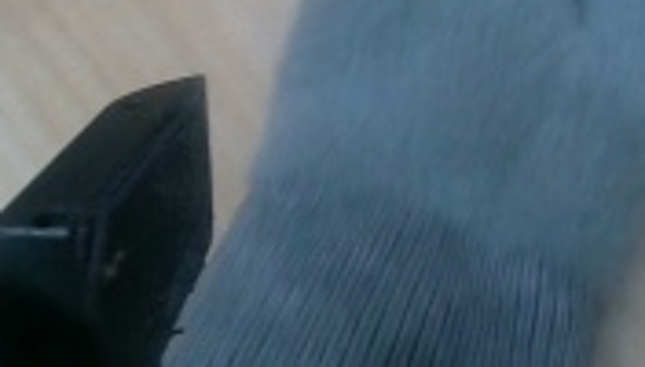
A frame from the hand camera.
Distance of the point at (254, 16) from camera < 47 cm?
Yes
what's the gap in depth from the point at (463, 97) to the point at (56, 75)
Looks like 3.2 cm.
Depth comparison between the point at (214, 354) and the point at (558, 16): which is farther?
The point at (558, 16) is more distant.
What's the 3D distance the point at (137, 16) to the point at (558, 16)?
My estimate is 11.8 cm.
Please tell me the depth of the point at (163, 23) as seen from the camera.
That's 22.8 cm.
